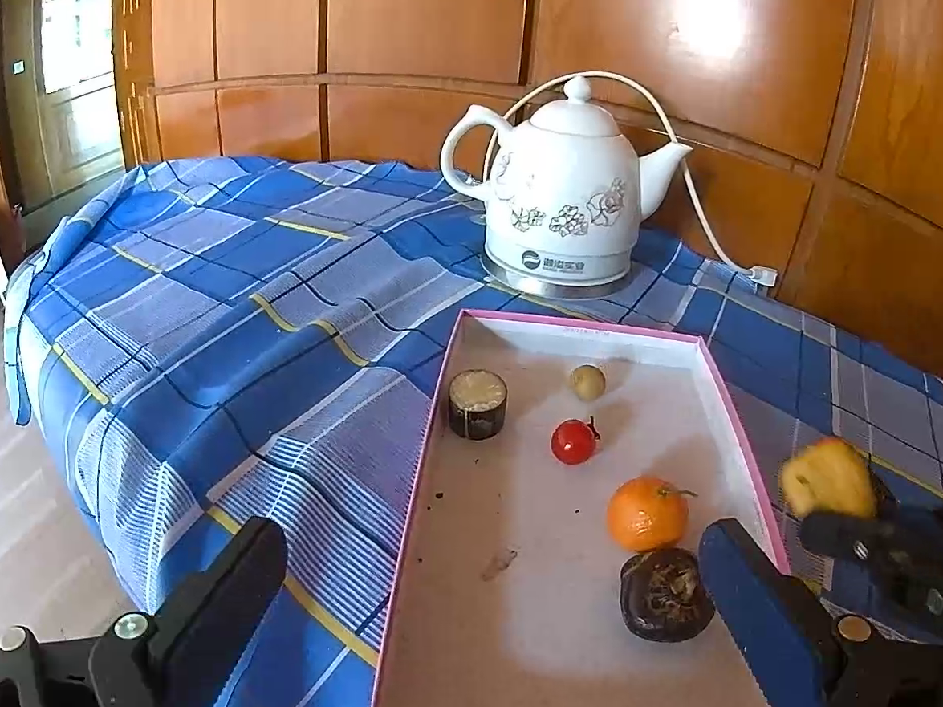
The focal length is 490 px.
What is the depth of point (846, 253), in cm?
45.6
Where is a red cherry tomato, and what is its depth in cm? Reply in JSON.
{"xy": [574, 440], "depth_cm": 27.9}
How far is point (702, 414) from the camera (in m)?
0.331
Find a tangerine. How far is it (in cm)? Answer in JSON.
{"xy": [649, 509], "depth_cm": 22.7}
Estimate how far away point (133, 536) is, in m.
0.228
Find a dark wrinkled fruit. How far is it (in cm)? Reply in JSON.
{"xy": [667, 603], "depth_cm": 19.5}
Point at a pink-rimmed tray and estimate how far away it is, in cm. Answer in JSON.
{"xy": [516, 679], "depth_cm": 18.8}
